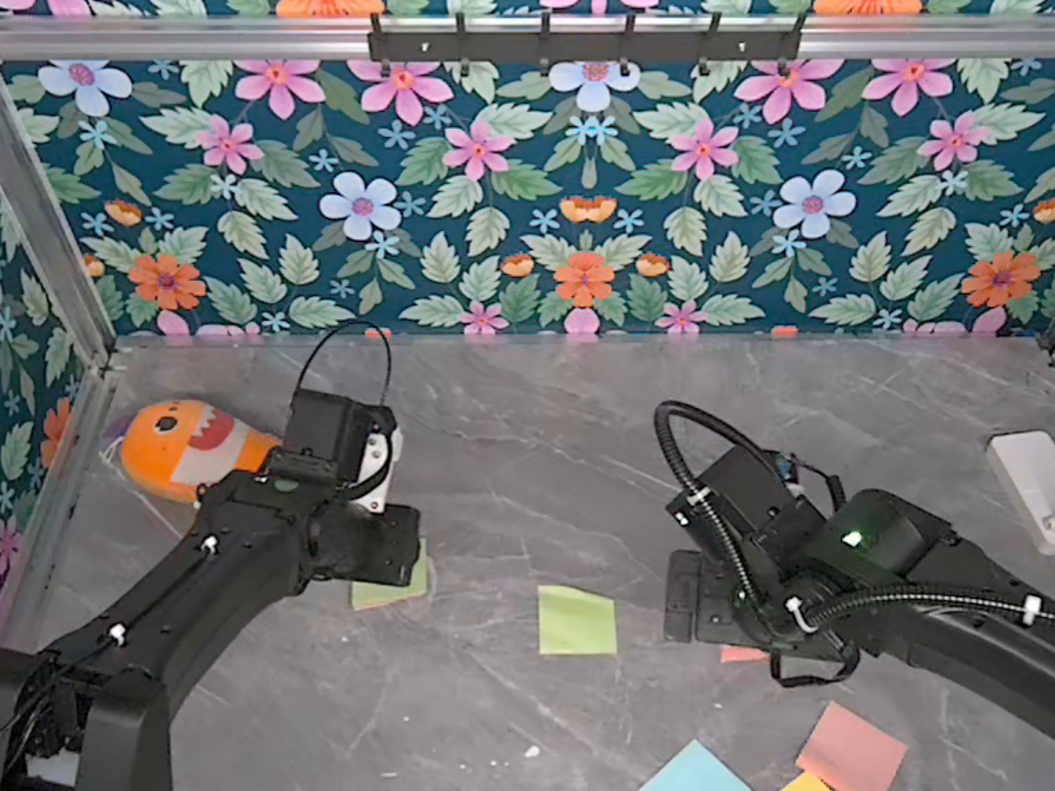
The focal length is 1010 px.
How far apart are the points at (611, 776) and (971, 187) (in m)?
0.734
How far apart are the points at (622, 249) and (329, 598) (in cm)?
51.0
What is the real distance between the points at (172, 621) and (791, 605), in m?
0.333
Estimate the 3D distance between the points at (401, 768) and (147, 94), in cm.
69.7
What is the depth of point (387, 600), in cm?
100.2
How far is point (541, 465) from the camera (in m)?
1.118
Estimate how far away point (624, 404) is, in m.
1.168
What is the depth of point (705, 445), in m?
1.135
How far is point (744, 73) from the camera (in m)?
1.003
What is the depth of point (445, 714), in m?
0.931
